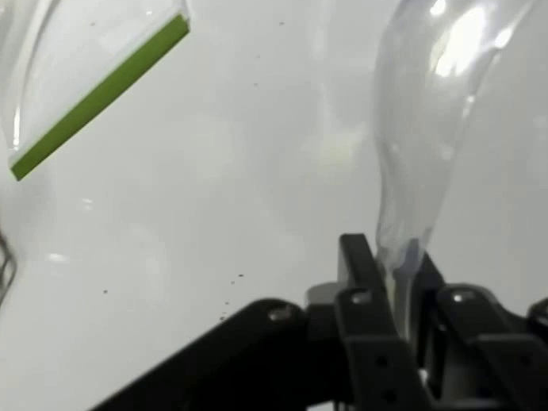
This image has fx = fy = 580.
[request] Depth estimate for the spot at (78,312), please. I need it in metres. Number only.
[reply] 0.360
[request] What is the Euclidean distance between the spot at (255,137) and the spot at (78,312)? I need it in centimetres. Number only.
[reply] 16.2
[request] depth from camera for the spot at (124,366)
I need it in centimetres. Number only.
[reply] 31.9
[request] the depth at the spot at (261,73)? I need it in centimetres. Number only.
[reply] 31.2
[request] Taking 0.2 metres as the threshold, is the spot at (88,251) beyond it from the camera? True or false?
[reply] true
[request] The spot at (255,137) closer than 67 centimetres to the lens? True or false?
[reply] true
